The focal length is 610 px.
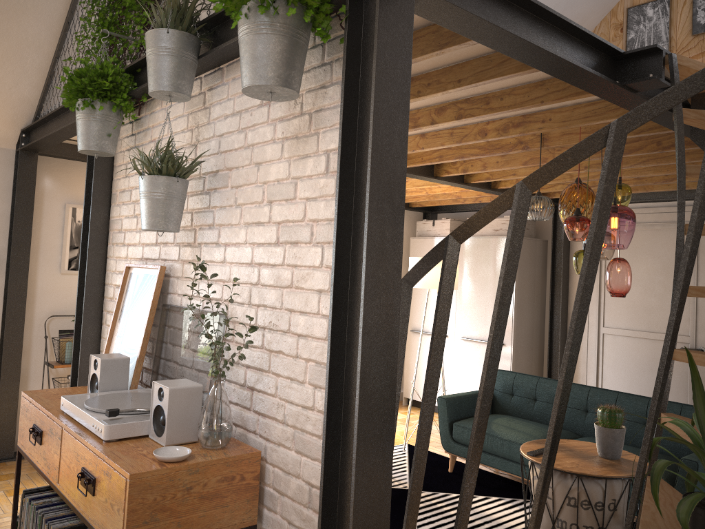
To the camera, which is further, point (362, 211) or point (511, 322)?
point (511, 322)

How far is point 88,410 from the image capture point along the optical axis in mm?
2145

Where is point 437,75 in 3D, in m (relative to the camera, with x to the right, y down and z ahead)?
(0.38, -0.74, 2.76)

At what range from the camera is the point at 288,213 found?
2.00 m

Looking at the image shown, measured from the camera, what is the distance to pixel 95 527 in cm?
186

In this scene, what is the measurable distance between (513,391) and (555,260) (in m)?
1.86

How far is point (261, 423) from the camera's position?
2026mm

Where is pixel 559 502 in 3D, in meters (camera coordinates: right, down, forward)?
(1.06, 1.35, 3.12)

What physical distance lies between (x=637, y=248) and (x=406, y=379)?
9.73 ft

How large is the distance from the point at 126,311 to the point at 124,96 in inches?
40.6

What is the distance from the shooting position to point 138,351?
103 inches

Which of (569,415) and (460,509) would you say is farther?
(569,415)

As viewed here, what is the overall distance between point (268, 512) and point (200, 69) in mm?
1701

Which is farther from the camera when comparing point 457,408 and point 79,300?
point 457,408

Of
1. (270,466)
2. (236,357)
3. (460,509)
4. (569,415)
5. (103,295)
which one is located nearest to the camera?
(460,509)

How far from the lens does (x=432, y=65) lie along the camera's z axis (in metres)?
2.74

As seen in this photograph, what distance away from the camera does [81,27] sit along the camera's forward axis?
11.3 ft

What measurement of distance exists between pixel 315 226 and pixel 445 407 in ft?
11.2

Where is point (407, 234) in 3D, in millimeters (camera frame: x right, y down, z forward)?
(685, -50, 7633)

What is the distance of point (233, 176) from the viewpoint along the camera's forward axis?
7.55 feet

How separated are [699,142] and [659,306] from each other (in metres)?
3.35

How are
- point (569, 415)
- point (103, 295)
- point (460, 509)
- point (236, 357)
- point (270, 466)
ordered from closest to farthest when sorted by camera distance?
point (460, 509), point (270, 466), point (236, 357), point (103, 295), point (569, 415)

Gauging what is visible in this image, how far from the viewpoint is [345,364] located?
65.5 inches
